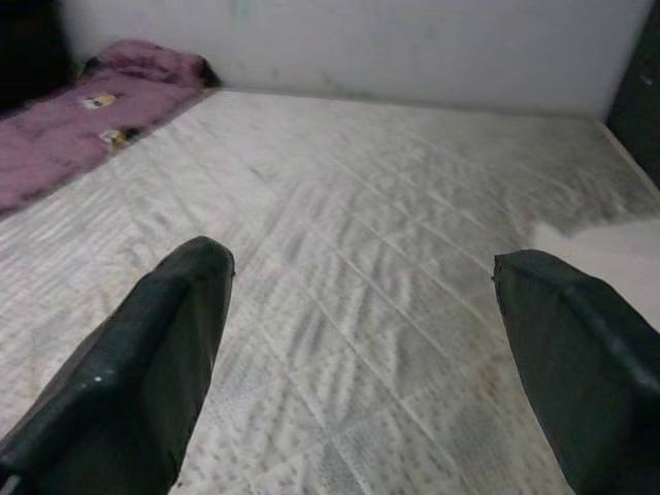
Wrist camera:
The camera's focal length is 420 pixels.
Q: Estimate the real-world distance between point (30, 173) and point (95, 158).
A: 14 cm
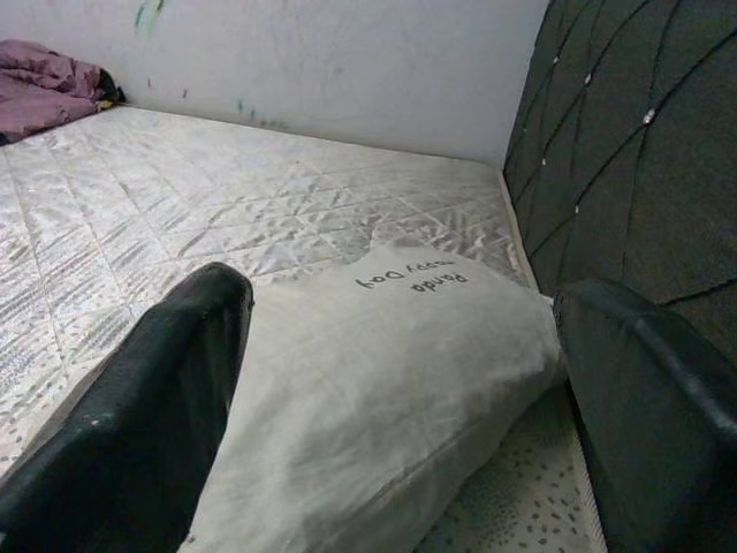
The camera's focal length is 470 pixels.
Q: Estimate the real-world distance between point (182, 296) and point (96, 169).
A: 120 cm
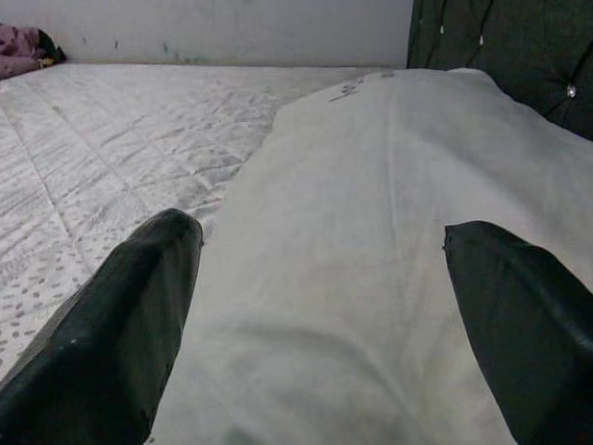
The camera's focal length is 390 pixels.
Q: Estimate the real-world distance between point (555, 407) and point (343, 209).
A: 17 cm
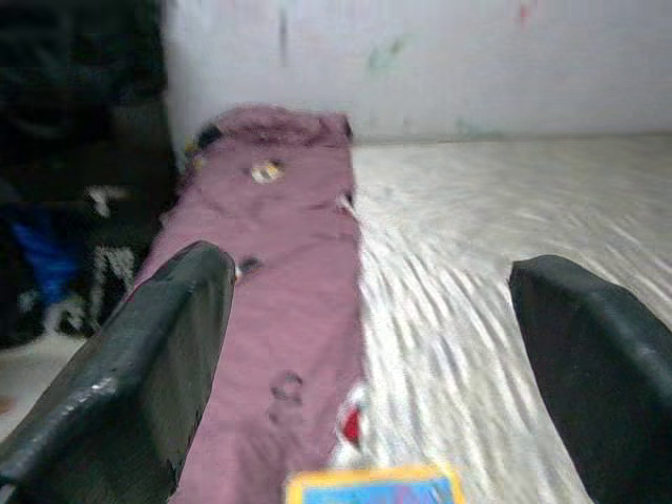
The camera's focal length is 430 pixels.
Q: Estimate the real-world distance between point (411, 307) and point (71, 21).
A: 88 cm
